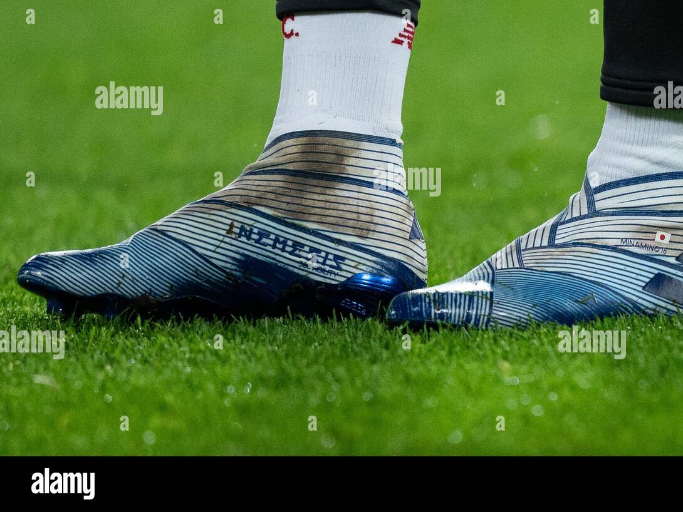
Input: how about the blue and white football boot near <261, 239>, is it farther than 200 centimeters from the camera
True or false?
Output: false
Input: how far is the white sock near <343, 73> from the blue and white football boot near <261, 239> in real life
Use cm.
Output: That's roughly 12.3 centimeters.
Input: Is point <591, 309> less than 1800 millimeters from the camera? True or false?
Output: true
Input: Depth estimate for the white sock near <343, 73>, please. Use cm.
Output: Somewhere near 103.5 centimeters.
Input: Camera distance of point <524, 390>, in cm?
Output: Maybe 86.4 centimeters.
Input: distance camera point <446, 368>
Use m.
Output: Roughly 0.904 meters.
